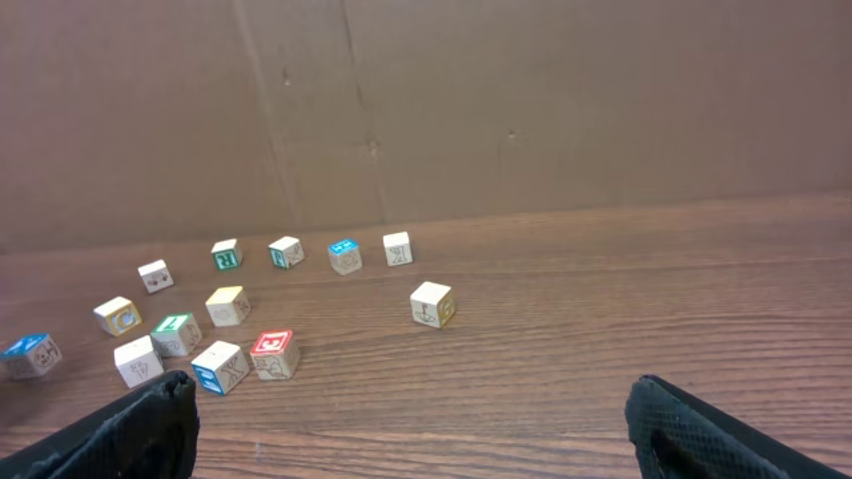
Operator: How big is the gap between the gripper tips and the blue-topped cube at (344, 254)?
Robot: 0.436 meters
Operator: I need the approach-axis distance from the fingertips to the red-faced cube at (276, 350).
Robot: 0.220 meters
Operator: Work out how far left or right the green-bordered white cube at (176, 334) is from the claw.
Robot: 0.241 meters left
Operator: Tell me the sideways distance I'd have to cover to line up with the red-faced cube at (276, 350).
Robot: 0.125 meters left
Operator: How far does the arm still need to advance before the fingertips are even with the green-bordered white cube at (176, 334)?
Robot: 0.267 meters
